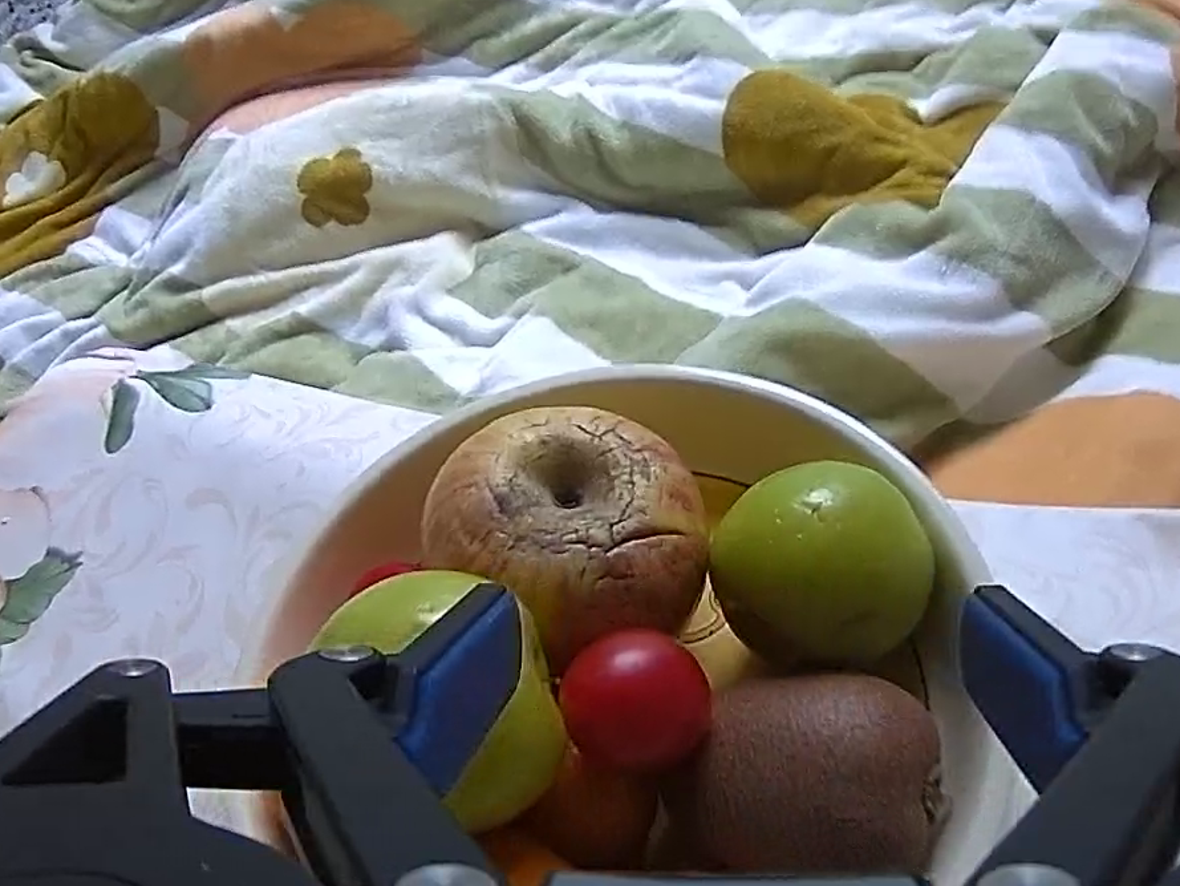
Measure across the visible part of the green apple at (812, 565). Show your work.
Physical span ≈ 5.2 cm
Opposite edges: (709, 567), (937, 563)
Span in pixels = √((937 - 709)² + (567 - 563)²) = 228 px
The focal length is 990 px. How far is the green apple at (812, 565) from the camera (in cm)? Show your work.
Depth = focal length · physical span / span in pixels = 990 · 5.2 / 228 = 22.6 cm
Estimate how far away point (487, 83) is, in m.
0.707
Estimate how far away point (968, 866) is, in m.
0.183
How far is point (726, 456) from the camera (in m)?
0.275
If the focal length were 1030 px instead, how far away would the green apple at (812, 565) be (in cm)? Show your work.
Depth = focal length · physical span / span in pixels = 1030 · 5.2 / 228 = 23.5 cm
